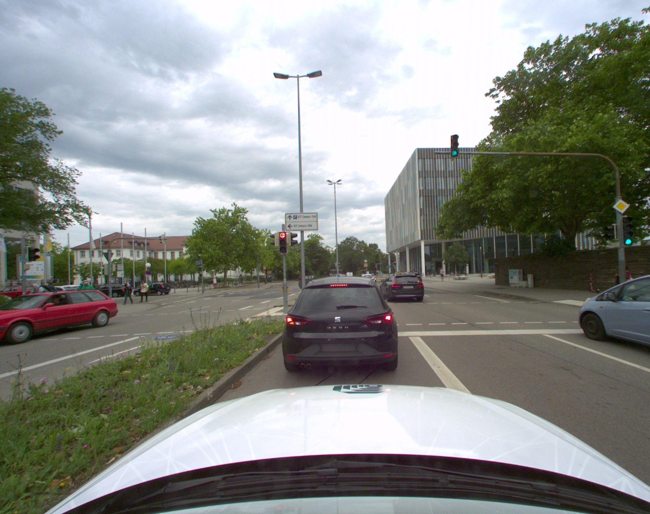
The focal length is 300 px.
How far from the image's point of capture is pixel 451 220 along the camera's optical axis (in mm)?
21164

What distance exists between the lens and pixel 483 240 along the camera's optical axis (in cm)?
6370

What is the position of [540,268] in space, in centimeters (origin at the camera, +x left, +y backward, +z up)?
(-1500, -1964, -74)

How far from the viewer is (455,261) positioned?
1918 inches

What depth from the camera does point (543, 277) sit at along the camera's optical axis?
763 inches

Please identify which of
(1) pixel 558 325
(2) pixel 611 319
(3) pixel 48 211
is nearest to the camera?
(2) pixel 611 319

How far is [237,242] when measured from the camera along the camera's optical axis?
4408cm

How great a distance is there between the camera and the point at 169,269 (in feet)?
197

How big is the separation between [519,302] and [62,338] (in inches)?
688

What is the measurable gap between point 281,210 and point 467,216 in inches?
482

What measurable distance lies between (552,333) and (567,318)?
2979mm

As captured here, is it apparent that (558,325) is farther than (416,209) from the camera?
No

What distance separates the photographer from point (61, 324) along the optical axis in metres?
10.5

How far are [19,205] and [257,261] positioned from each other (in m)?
27.9

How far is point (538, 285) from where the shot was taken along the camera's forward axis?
784 inches

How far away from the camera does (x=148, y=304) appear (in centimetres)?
2453

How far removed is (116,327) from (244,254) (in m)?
36.4

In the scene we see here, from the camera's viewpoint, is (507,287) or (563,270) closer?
(563,270)

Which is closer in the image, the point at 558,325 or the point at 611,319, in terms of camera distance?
the point at 611,319

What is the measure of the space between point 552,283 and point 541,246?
2574 millimetres

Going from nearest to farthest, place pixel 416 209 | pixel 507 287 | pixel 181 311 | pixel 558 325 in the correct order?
pixel 558 325
pixel 181 311
pixel 507 287
pixel 416 209

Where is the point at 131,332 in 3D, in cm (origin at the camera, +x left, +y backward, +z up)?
(587, -986, -232)

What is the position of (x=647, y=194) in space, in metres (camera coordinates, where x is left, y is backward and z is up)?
(-21.44, -18.29, 4.11)
